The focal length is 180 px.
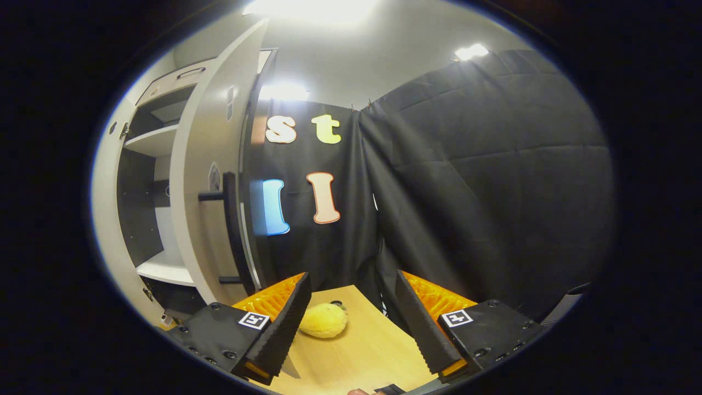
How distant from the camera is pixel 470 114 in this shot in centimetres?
50.5

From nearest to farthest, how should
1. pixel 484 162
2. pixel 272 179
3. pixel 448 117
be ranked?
pixel 484 162, pixel 448 117, pixel 272 179

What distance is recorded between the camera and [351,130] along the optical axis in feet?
3.779

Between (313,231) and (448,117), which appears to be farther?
(313,231)

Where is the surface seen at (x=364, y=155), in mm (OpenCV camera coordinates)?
(89, -345, 1109)

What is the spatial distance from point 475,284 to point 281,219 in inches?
36.52

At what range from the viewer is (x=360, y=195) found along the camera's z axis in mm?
1063

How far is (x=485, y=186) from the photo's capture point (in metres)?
0.509

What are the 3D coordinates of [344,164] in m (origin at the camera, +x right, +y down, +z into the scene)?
(-0.045, -0.264, 1.075)

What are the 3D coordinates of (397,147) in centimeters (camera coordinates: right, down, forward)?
(24.7, -32.9, 87.6)

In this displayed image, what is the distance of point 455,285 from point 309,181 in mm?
917

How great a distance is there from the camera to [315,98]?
105.6 centimetres

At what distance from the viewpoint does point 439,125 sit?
64.7 cm

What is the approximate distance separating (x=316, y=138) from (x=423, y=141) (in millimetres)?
617

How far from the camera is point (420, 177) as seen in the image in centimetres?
75.6

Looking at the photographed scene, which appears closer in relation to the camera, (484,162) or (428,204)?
(484,162)

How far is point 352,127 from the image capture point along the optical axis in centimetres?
116.2

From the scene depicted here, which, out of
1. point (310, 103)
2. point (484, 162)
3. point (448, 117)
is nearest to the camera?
point (484, 162)

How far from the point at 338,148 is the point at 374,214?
525 millimetres

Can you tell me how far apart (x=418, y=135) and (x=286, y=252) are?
923mm

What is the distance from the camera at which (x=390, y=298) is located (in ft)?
2.874

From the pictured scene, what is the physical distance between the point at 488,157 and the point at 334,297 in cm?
98.1

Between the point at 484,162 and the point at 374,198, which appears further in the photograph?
the point at 374,198
